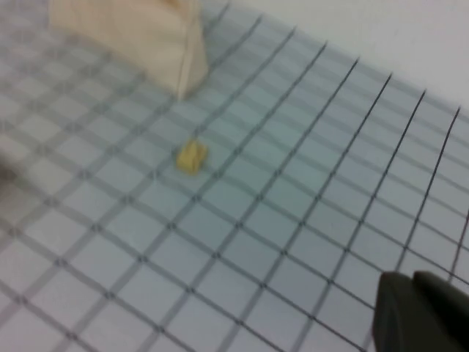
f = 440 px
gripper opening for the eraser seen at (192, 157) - 2.6 centimeters.
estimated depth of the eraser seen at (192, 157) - 42.1 centimeters.
